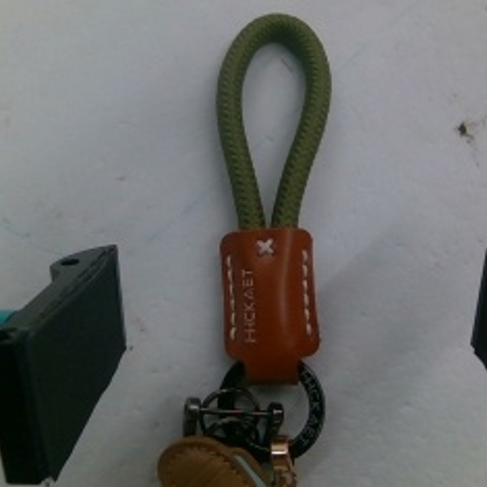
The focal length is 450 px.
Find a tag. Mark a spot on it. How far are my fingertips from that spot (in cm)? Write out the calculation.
Where the fingertips would meet: at (293, 278), depth ≈ 11.4 cm
Tag: at (272, 324), depth ≈ 11.1 cm
Forward = object depth − fingertip depth = 11.1 − 11.4 = -0.3 cm
Right of the fingertips ≈ -0.5 cm
Down from the fingertips ≈ 1.1 cm
Total distance = √(forward² + right² + down²) = √((-0.3)² + (-0.5)² + 1.1²) = 1.2 cm
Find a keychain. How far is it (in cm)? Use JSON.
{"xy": [210, 463], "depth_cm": 10.9}
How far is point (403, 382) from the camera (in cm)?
12.6
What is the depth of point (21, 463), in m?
0.066
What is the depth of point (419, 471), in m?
0.123
